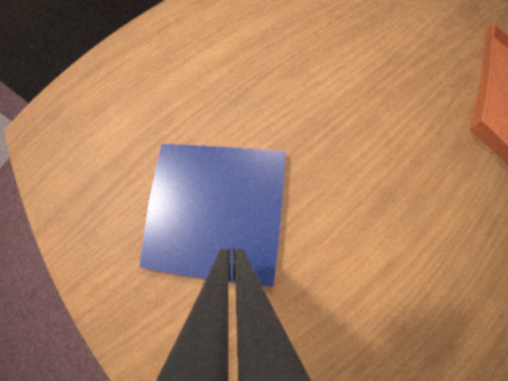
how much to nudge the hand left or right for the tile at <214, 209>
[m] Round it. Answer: left: 0.01 m
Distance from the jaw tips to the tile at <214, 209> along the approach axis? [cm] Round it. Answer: approx. 4 cm
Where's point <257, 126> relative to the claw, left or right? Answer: right
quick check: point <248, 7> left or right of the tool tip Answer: right
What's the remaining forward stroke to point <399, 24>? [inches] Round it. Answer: approx. 5 in
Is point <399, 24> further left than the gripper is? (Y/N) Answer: N
